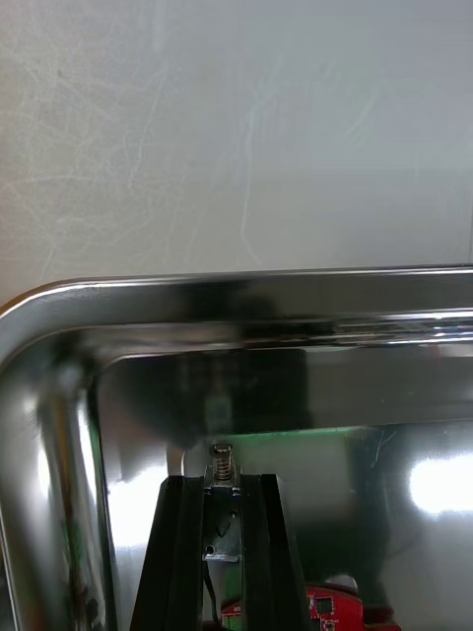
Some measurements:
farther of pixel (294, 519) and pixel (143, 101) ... Pixel (294, 519)
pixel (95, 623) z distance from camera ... 14.0 cm
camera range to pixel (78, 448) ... 12.9 cm
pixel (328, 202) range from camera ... 12.3 cm
